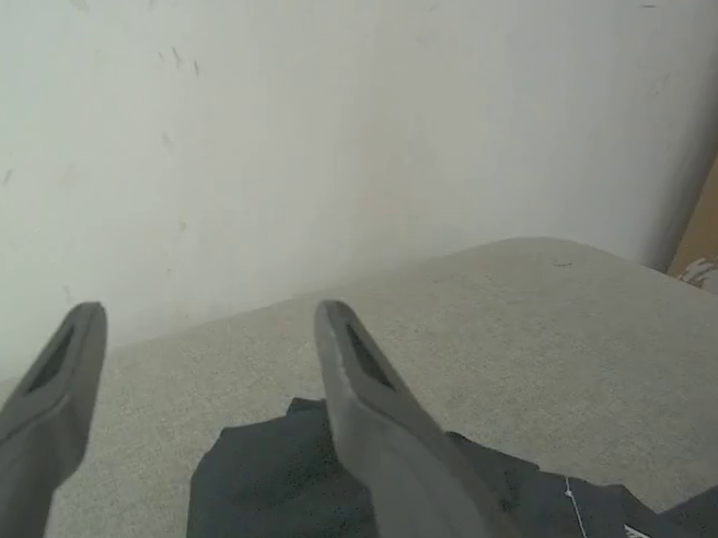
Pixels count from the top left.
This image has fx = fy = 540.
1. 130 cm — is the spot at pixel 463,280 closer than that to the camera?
Yes
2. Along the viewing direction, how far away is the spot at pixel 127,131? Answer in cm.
I'd estimate 45 cm.
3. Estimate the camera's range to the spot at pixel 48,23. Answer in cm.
The depth is 37 cm.
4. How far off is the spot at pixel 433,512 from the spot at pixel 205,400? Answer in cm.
roughly 30 cm
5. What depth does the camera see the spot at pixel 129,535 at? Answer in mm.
Roughly 252 mm from the viewpoint.
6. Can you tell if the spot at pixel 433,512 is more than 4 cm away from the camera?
Yes
